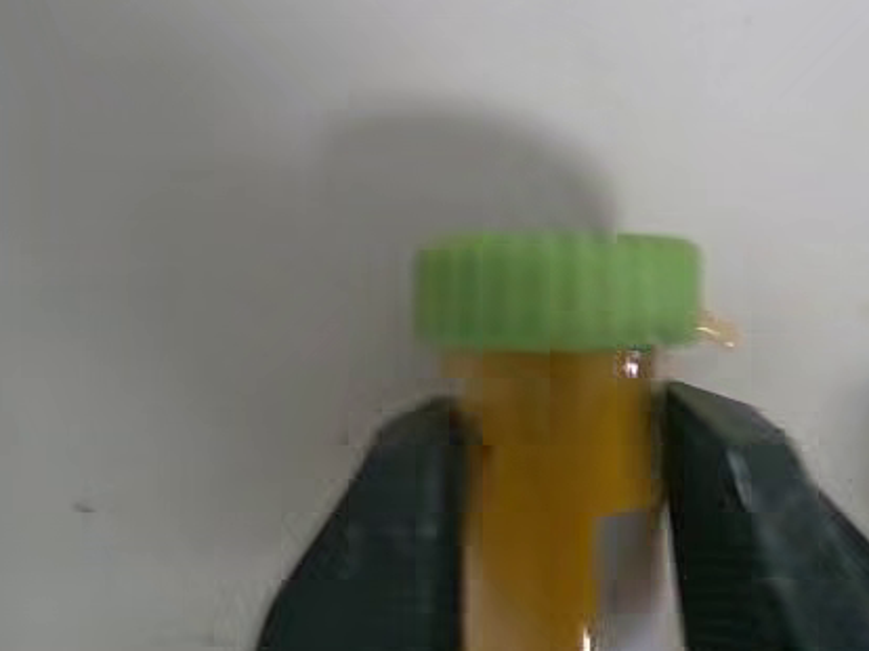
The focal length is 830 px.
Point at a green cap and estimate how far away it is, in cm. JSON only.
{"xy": [494, 290], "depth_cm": 9.3}
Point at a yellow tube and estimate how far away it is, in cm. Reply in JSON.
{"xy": [559, 423], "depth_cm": 9.6}
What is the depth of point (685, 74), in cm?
10.9
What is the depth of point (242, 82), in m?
0.108
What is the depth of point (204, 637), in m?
0.114
